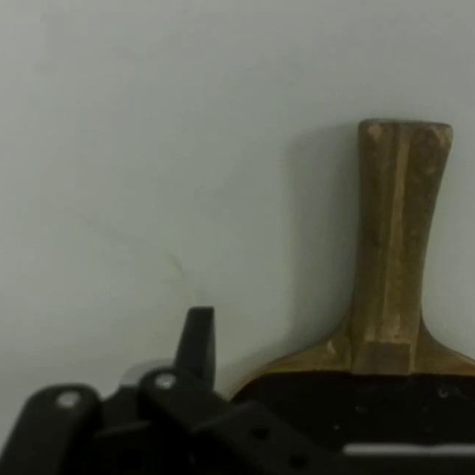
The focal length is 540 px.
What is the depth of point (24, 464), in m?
0.090
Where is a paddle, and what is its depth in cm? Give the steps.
Pixel: (394, 402)
Endpoints: (385, 443), (400, 120)
Span in pixels = sqrt((400 - 385)**2 + (443 - 120)**2) = 323 px
Real span ~ 12.1 cm
Distance = focal length * real span / span in pixels = 540 * 12.1 / 323 = 20.2 cm
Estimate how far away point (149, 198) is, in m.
0.218
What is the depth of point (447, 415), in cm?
21.4
